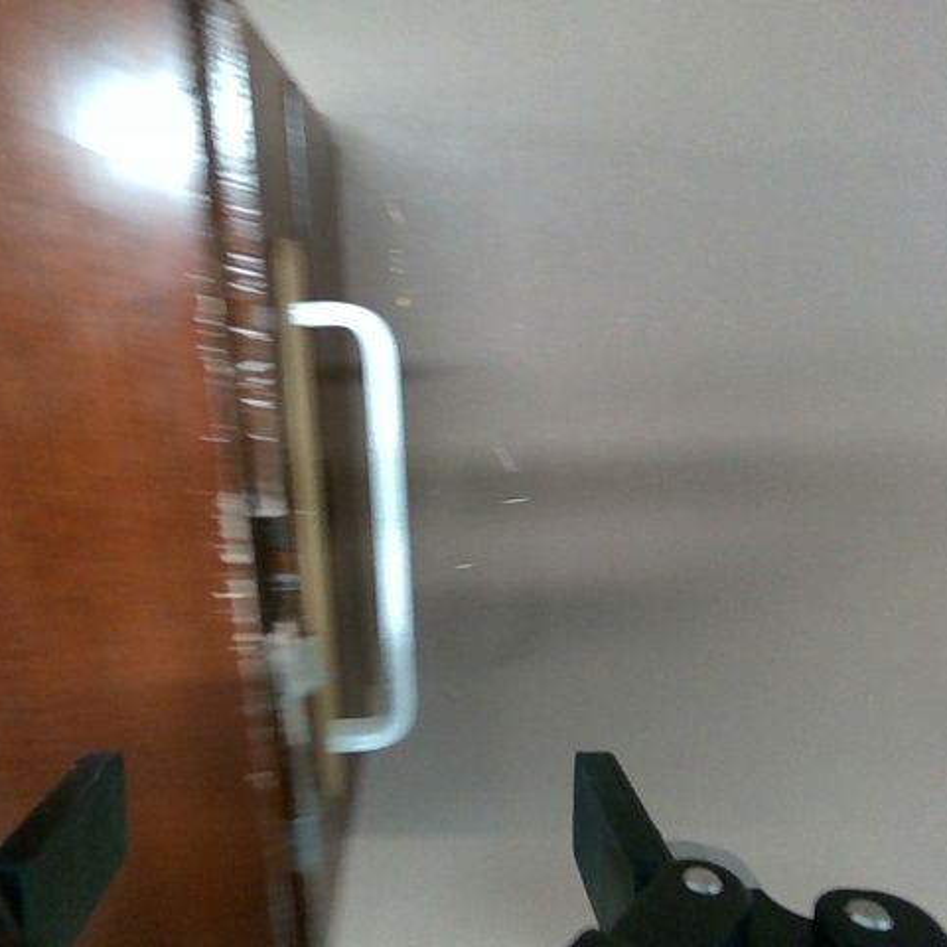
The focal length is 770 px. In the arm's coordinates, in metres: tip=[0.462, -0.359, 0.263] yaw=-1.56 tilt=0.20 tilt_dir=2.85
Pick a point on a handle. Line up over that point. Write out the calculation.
Handle: pixel (356, 734)
Spot straight below the gripper: (388, 571)
Gap right in the image ≈ -0.012 m
Gap up in the image ≈ -0.060 m
Image right, in the arm's axes = (cos(yaw), sin(yaw)) = (cos(-1.56), sin(-1.56)) = (0.011, -1.000)
Image up, in the arm's axes = (-sin(yaw), cos(yaw)) = (1.000, 0.011)
Move = gap right × image right + gap up × image up = -0.012 × (0.011, -1.000) + (-0.060) × (1.000, 0.011) = (-0.060, 0.011) m
Goal = tip + move = (0.462, -0.359) + (-0.060, 0.011) = (0.402, -0.348) m
Length of the move = √((-0.060)² + 0.011²) = 0.061 m
Lined up to begin with (within 0.02 m)? 0.061 ≥ 0.02, so no
